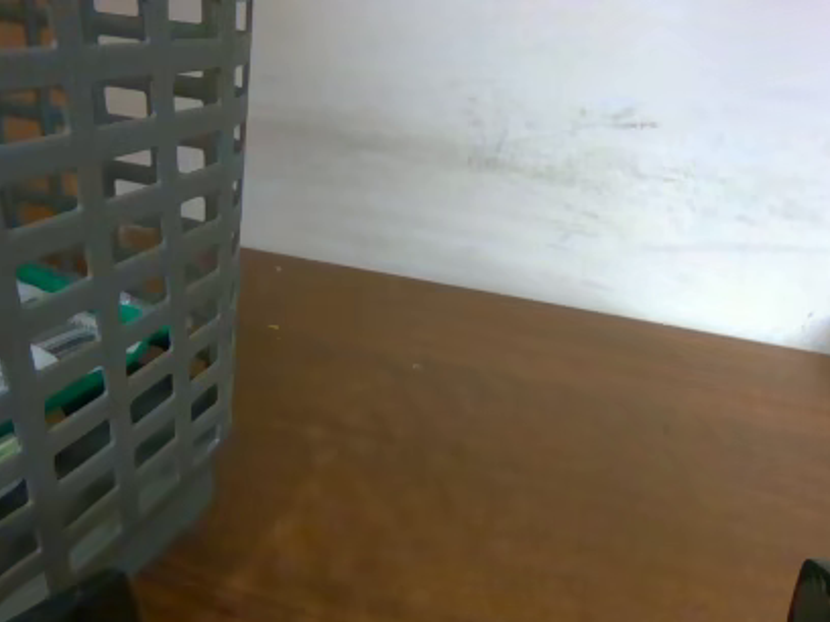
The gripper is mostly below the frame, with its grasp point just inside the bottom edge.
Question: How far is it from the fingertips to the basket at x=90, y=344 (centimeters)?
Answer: 18.2 centimeters.

